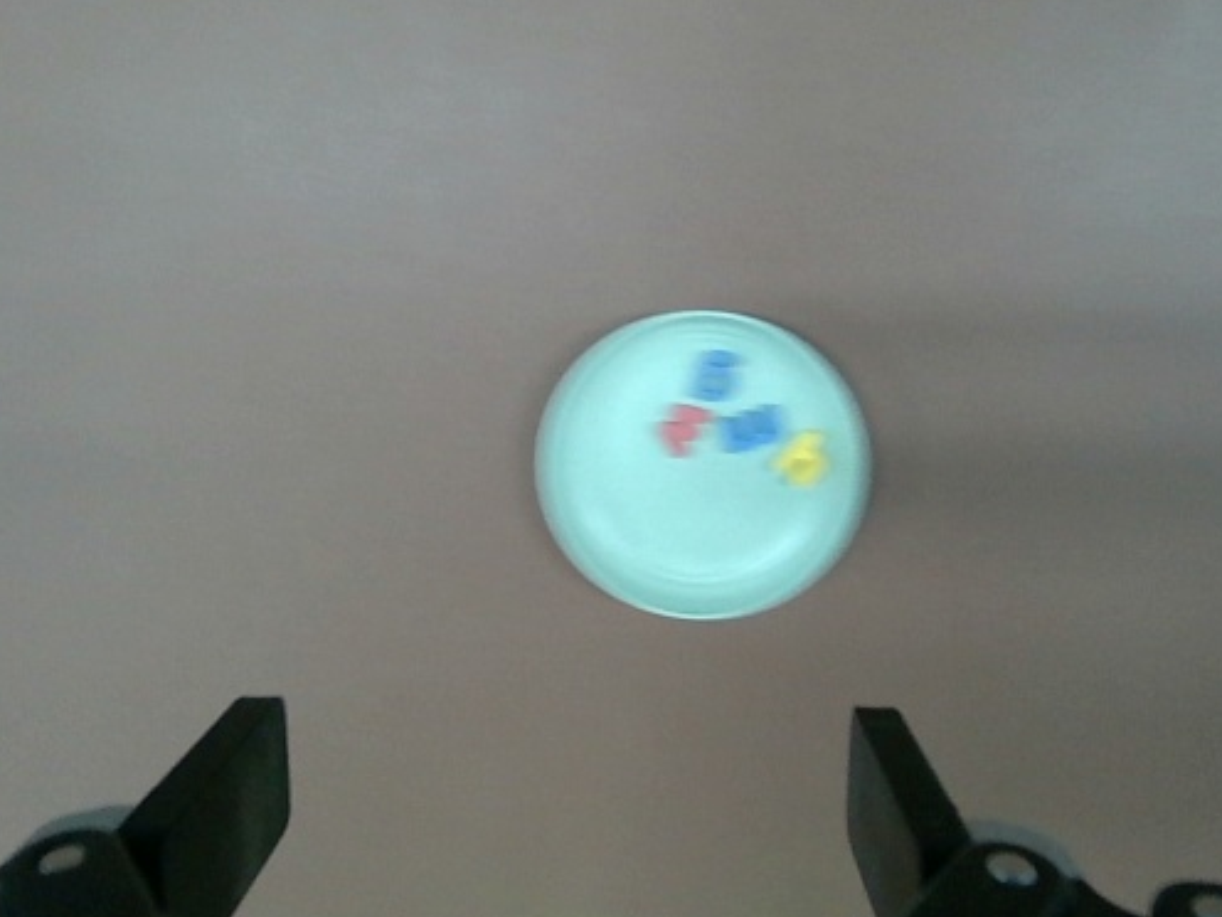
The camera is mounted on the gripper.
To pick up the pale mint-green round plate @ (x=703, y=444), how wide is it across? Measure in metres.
0.209
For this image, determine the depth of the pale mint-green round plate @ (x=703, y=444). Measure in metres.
0.618
